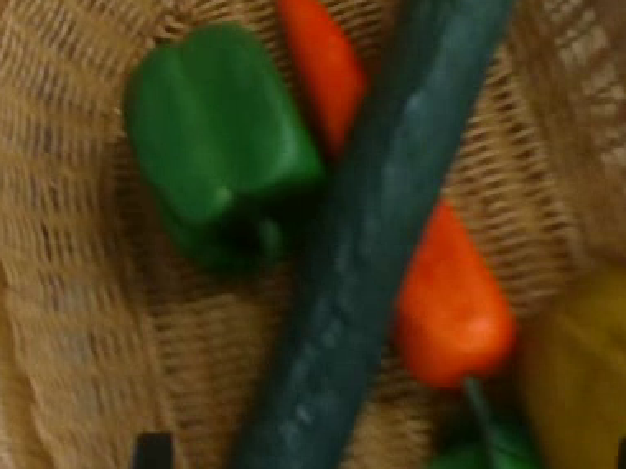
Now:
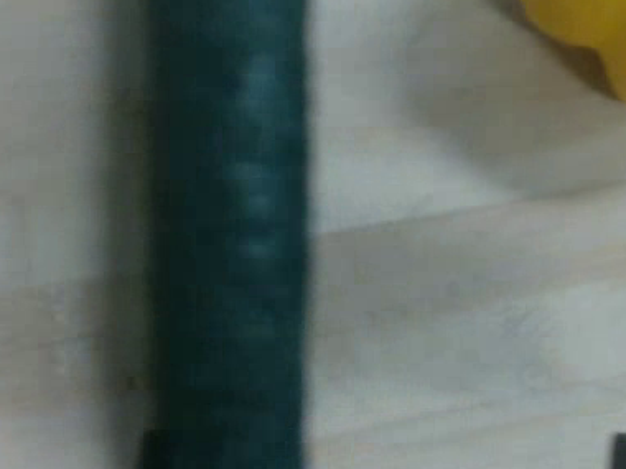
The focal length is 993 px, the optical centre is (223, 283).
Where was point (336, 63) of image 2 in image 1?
out of view
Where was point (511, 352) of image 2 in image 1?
out of view
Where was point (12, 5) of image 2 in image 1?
out of view
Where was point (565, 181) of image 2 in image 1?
out of view
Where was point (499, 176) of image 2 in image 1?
out of view
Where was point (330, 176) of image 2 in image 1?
out of view
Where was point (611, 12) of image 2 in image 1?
out of view
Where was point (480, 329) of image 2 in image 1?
out of view
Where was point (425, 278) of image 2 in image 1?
out of view
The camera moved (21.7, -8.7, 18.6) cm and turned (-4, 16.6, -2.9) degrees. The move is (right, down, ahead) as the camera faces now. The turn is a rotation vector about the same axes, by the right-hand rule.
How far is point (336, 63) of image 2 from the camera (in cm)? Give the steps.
In image 1: out of view, so can't triangulate
Estimated depth: about 25.2 cm
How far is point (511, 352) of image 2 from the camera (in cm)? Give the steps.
In image 1: out of view, so can't triangulate
Estimated depth: about 24.4 cm
